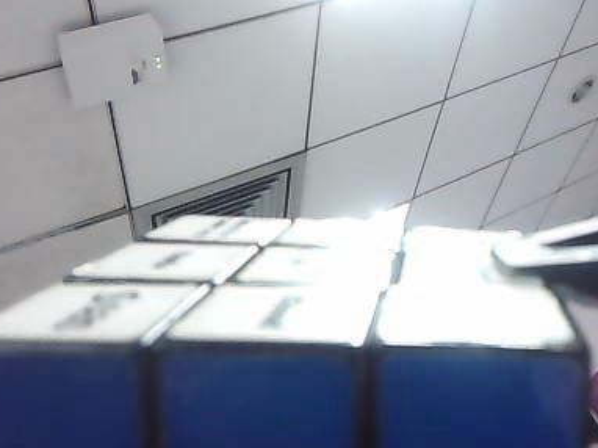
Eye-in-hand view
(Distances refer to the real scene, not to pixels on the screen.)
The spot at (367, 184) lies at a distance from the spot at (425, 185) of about 0.32 m.
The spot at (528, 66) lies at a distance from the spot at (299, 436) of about 2.61 m.
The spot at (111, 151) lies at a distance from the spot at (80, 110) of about 0.16 m.
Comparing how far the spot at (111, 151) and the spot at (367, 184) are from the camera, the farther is the spot at (367, 184).
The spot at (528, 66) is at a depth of 2.48 m.
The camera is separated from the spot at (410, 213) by 2.84 m.
